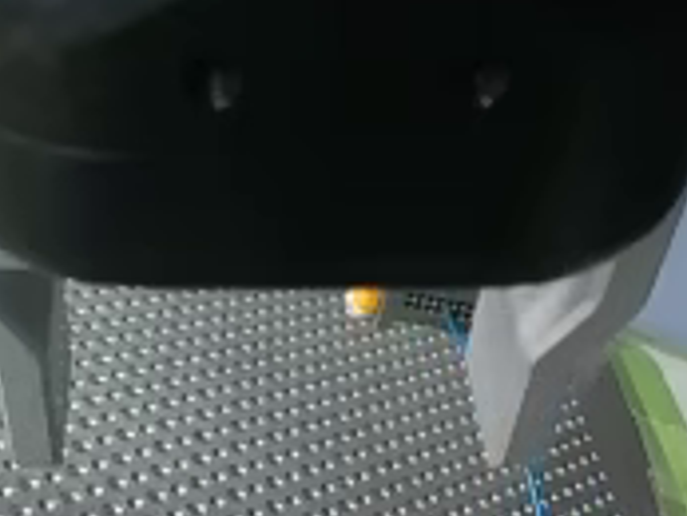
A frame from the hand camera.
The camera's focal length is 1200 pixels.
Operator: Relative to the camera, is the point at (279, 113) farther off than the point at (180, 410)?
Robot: no
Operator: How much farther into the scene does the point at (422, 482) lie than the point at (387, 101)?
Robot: 58.0 cm
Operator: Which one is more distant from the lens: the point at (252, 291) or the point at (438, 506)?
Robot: the point at (252, 291)
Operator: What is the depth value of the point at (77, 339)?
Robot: 64.5 cm
